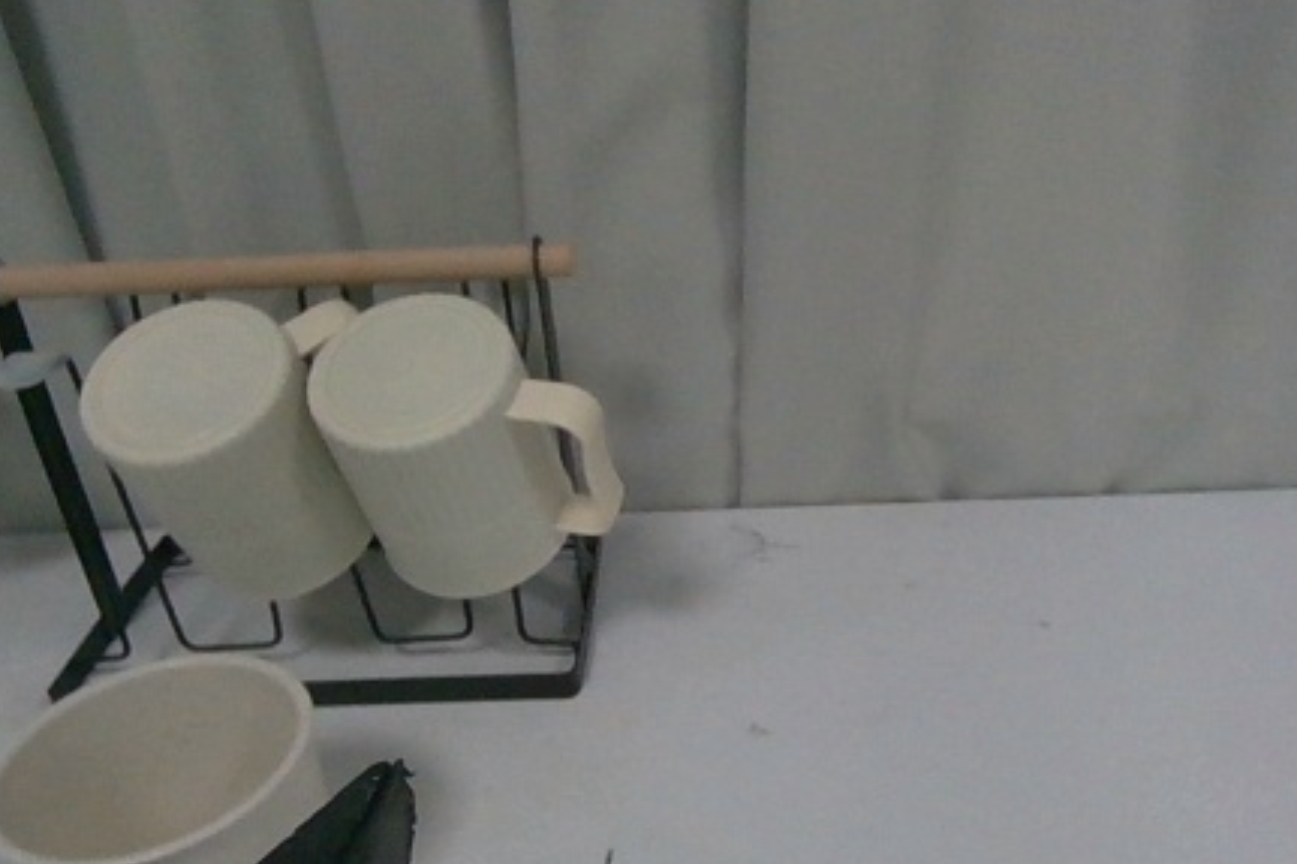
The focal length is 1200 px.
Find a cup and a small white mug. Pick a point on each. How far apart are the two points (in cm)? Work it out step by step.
Cup: pixel (428, 410), depth ≈ 41.1 cm
Small white mug: pixel (194, 398), depth ≈ 41.4 cm
Difference in the image plane ≈ 8.3 cm
Depth difference = 41.4 − 41.1 = 0.3 cm
Straight-line distance = √(difference in the image plane² + depth difference²) = √(8.3² + 0.3²) = 8.3 cm
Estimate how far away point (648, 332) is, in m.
0.56
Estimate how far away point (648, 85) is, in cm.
48.7
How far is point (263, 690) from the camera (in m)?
0.39
